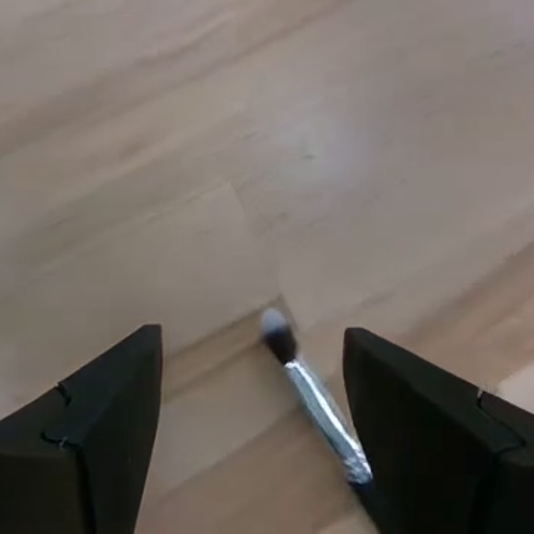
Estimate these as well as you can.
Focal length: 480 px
Fingertips: closer than 2.2in to the paintbrush near (x=313, y=399)? Answer yes or no.
Answer: yes
